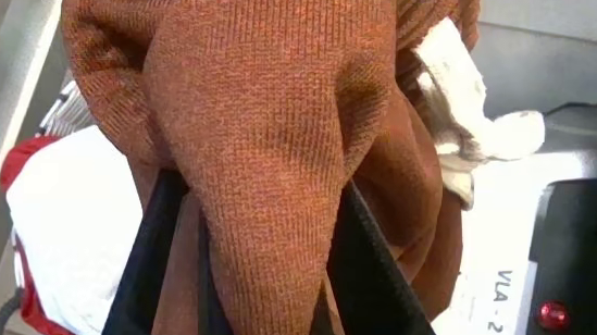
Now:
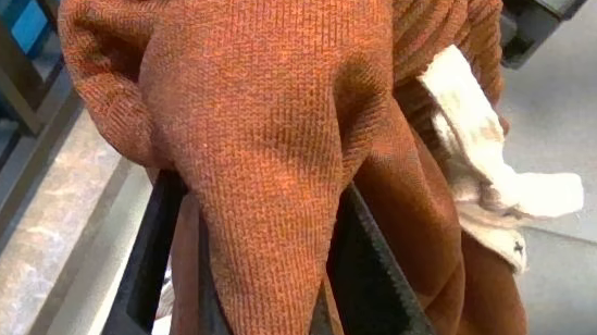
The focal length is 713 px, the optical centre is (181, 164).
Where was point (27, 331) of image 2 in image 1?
out of view
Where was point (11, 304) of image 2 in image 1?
out of view
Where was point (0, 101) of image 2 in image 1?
out of view
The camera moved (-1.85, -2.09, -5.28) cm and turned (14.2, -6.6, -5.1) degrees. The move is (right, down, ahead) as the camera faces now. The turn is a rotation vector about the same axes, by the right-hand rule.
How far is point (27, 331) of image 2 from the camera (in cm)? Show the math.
Match in image 1: out of view, so can't triangulate
Depth by eye ≈ 85.7 cm
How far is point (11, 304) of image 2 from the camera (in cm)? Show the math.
Match in image 1: out of view, so can't triangulate
Depth by eye ≈ 88.0 cm
